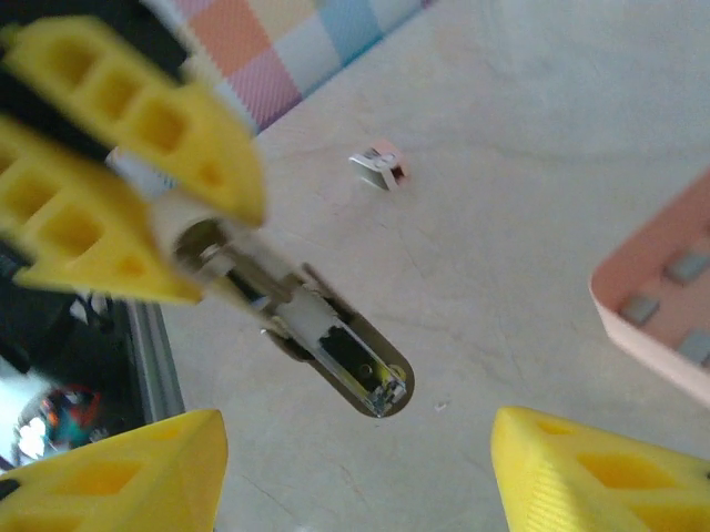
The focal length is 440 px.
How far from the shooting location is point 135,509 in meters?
0.058

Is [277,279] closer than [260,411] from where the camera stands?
Yes

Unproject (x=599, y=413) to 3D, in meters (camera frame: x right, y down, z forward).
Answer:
(0.130, 0.076, 0.225)

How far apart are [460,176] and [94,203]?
13.25 inches

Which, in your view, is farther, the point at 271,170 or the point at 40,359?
the point at 271,170

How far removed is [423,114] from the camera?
484 millimetres

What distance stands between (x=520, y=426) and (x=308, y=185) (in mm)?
443

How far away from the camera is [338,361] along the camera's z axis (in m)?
0.159

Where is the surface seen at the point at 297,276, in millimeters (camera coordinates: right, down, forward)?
(-18, 3, 153)

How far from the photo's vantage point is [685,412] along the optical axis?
20.9cm

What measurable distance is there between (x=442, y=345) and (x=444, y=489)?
3.53 inches

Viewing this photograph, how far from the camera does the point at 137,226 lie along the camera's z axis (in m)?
0.106

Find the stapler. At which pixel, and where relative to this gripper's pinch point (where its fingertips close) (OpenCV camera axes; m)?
(334, 353), offset (-0.007, -0.004, 0.065)

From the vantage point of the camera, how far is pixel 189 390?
0.372m

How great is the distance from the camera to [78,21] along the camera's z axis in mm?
97

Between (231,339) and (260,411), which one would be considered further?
(231,339)

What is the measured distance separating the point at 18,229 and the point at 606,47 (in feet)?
1.617

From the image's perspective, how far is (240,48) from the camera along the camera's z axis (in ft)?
2.090
